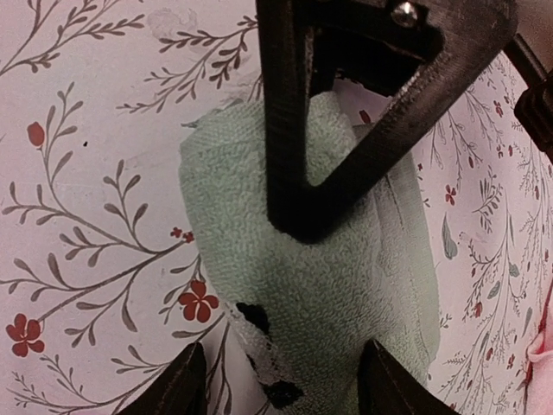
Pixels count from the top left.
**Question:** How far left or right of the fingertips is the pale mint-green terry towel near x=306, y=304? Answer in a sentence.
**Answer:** In the left-right direction, the pale mint-green terry towel near x=306, y=304 is displaced from the claw by 0.3 inches to the right.

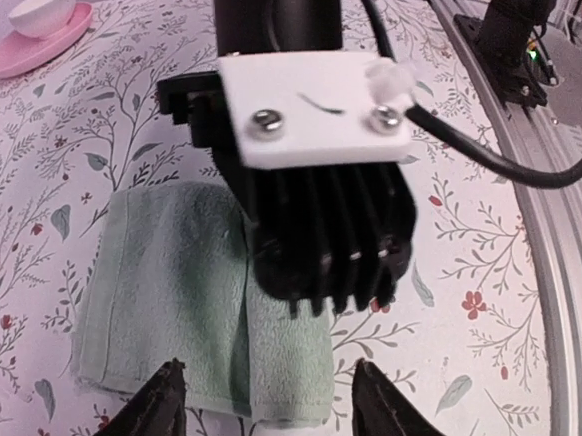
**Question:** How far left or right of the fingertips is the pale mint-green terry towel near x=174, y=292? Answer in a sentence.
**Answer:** In the left-right direction, the pale mint-green terry towel near x=174, y=292 is displaced from the claw by 2.1 inches to the left.

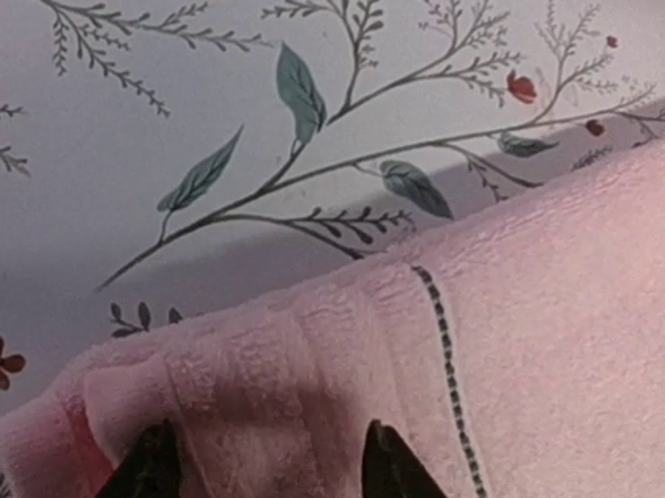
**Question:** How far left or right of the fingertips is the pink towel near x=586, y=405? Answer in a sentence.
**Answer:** In the left-right direction, the pink towel near x=586, y=405 is displaced from the claw by 3.0 inches to the right.

